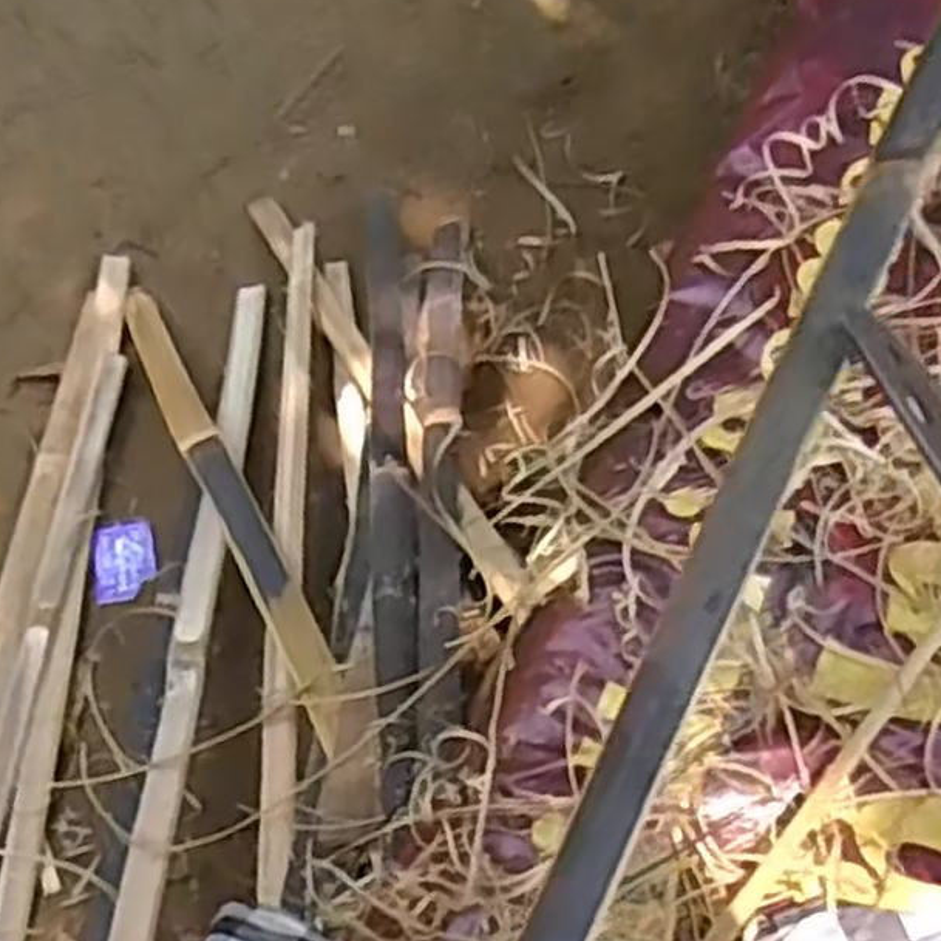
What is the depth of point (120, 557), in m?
1.18
